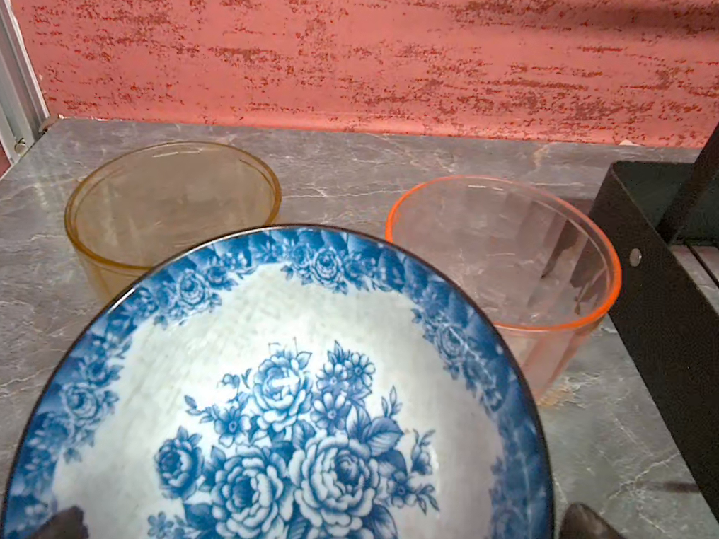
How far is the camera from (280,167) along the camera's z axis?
0.374m

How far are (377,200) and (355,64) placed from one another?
13.8 cm

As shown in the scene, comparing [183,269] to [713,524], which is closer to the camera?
[183,269]

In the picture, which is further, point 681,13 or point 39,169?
point 681,13

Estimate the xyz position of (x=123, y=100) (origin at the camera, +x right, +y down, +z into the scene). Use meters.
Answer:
(-0.224, -0.150, 0.432)

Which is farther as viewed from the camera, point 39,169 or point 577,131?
point 577,131

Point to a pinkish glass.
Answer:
(505,258)

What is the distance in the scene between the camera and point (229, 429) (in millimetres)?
145

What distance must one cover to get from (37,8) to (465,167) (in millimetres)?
381

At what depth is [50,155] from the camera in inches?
14.31

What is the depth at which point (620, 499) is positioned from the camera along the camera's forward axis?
213 mm

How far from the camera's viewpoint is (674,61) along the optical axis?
425mm

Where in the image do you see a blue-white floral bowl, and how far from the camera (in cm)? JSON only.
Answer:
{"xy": [286, 428], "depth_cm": 14.8}

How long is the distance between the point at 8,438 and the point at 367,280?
0.180 metres

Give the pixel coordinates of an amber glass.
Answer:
(171, 199)

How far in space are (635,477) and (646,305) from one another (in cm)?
7.2

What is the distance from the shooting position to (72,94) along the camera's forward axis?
1.403 ft

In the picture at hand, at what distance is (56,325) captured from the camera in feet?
0.817

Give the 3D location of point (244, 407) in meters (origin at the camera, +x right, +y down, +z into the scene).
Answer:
(-0.037, 0.041, 0.149)

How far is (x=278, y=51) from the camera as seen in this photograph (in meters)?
0.409
